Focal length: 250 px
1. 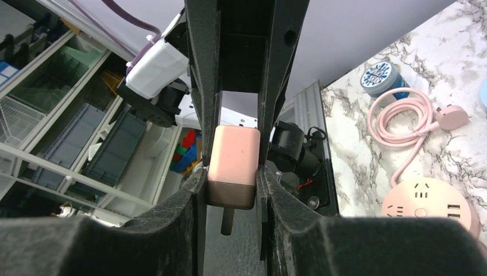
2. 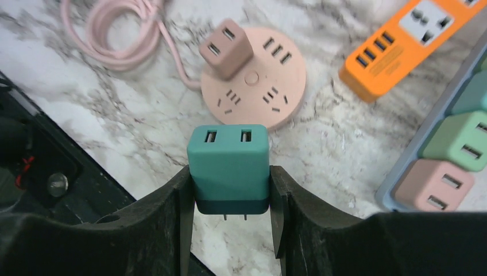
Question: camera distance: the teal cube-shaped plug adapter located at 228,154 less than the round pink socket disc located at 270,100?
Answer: Yes

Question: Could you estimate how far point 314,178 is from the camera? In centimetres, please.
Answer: Approximately 26.0 centimeters

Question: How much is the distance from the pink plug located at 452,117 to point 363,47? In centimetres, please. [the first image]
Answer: Approximately 33.8 centimeters

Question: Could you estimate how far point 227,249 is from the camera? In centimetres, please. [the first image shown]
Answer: Approximately 68.2 centimeters

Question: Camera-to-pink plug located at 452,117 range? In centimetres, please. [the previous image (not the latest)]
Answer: Approximately 37.3 centimeters

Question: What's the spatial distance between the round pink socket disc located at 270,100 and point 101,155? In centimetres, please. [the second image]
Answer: Approximately 22.5 centimeters

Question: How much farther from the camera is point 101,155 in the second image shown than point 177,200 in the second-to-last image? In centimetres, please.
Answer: 22.0 centimeters

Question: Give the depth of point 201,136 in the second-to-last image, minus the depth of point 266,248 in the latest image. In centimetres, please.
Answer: 250.4 centimeters

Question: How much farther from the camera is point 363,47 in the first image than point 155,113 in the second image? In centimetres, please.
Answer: 34.0 centimeters

